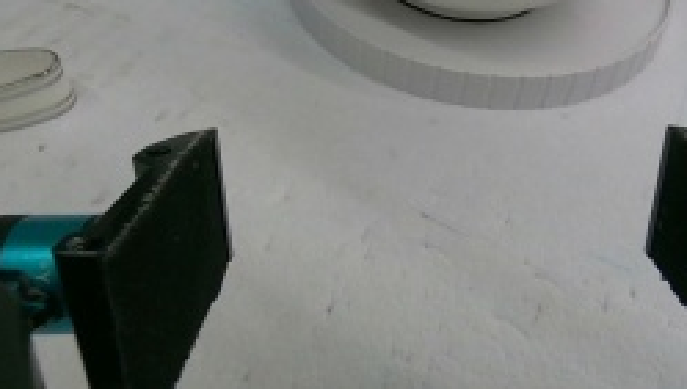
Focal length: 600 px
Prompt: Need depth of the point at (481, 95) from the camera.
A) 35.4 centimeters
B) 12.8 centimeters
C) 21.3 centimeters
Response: C) 21.3 centimeters

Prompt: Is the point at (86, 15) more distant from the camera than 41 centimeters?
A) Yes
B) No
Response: B) No

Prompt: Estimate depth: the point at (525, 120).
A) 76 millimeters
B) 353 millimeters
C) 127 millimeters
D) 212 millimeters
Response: D) 212 millimeters

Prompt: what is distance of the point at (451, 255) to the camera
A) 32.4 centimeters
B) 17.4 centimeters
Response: B) 17.4 centimeters

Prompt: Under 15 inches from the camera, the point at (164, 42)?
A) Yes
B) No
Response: A) Yes

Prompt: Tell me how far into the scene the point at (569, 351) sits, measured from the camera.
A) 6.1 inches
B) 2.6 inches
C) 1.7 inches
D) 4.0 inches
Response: A) 6.1 inches

